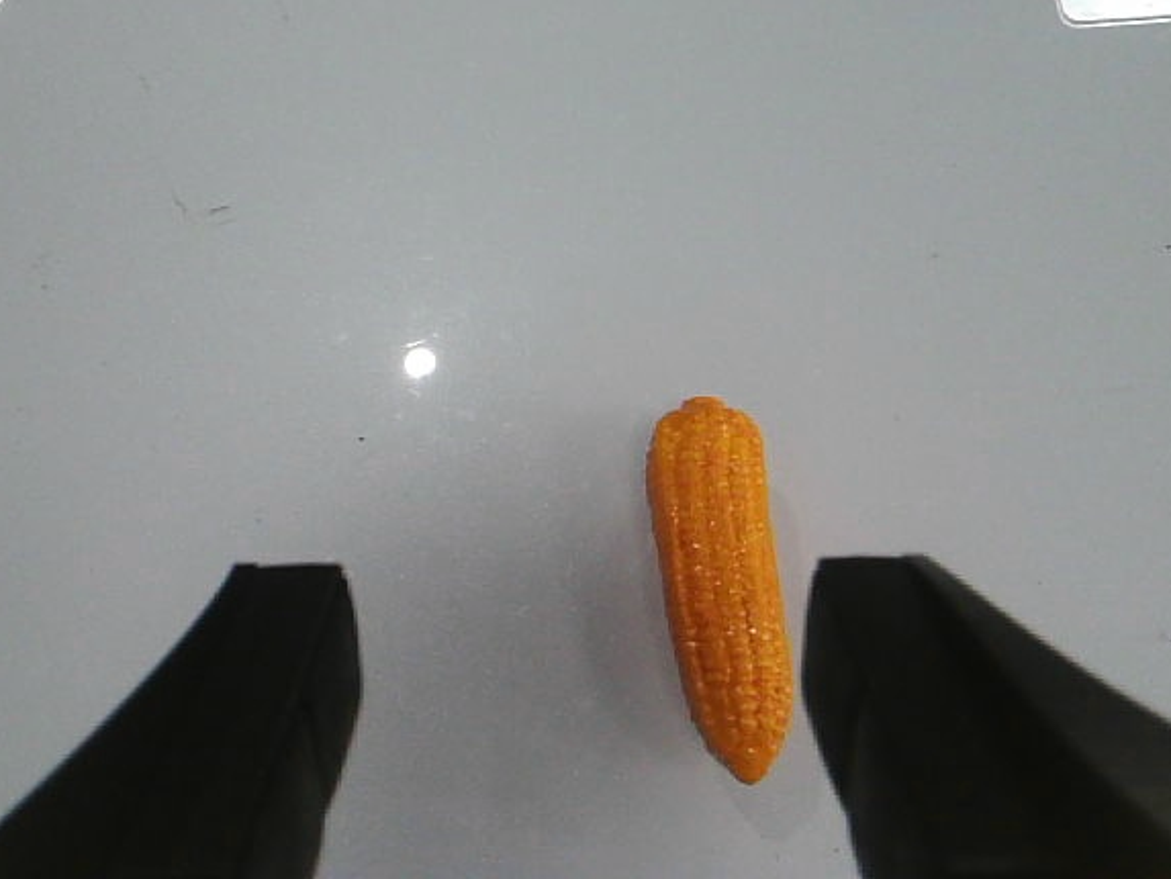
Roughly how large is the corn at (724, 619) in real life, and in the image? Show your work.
Physical span ≈ 13.7 cm
Edge pixels: (696, 400), (746, 781)
Apparent span = √((746 − 696)² + (781 − 400)²) = 384 px
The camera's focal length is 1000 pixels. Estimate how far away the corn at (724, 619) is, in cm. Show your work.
Depth = focal length × physical span ÷ apparent span = 1000 × 13.7 ÷ 384 = 35.7 cm
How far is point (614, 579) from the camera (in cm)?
40.4
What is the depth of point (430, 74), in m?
0.55
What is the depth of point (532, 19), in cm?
56.2
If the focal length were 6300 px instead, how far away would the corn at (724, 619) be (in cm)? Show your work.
Depth = focal length × physical span ÷ apparent span = 6300 × 13.7 ÷ 384 = 224.8 cm
